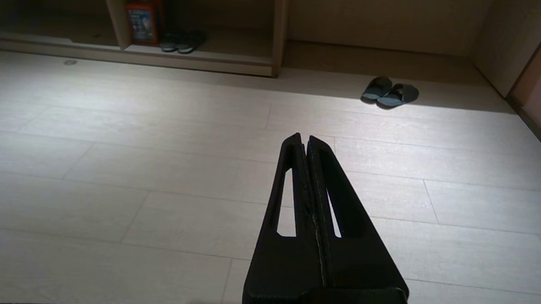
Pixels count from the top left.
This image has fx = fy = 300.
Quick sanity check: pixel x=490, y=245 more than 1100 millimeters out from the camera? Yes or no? No.
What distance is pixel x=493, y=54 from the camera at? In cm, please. Its depth is about 157.2 centimeters.
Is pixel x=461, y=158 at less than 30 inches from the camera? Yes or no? No.
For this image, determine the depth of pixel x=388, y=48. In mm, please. About 1874 millimeters from the camera.
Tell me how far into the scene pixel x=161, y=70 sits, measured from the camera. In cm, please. 156.5 centimeters from the camera.
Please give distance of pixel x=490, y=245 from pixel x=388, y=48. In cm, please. Best guess: 139.1 centimeters.
